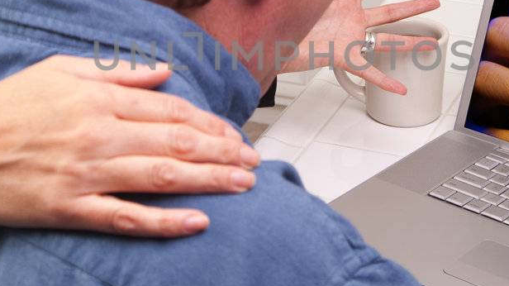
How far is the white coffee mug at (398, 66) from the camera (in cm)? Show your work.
Endpoints: (334, 73), (444, 73)
Real span ≈ 12.9 cm
Span in the image = 444 − 334 = 110 px
Focal length ≈ 1180 px
Distance = focal length × real span / span in the image = 1180 × 12.9 / 110 = 138.4 cm
